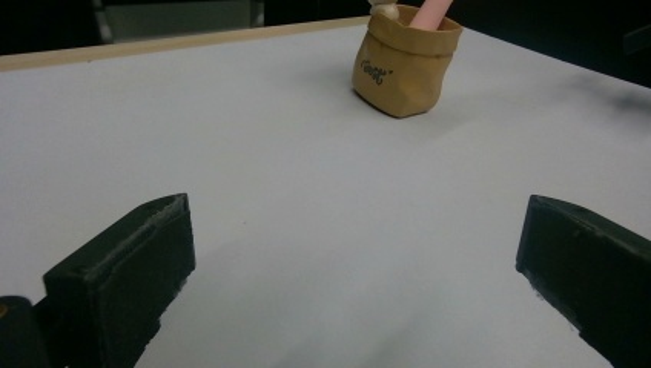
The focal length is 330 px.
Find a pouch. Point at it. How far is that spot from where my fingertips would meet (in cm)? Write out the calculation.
Where the fingertips would meet: pixel (353, 205), depth ≈ 11.4 cm
Pouch: pixel (403, 59), depth ≈ 26.8 cm
Ahead = object depth − fingertip depth = 26.8 − 11.4 = 15.4 cm
Right of the fingertips ≈ 5.3 cm
Down from the fingertips ≈ -10.8 cm
Total distance = √(ahead² + right² + down²) = √(15.4² + 5.3² + (-10.8)²) = 19.5 cm
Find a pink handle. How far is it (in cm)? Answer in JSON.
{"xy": [424, 20], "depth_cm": 27.6}
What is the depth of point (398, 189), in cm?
22.7
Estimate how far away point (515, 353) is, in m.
0.150
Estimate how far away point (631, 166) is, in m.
0.300
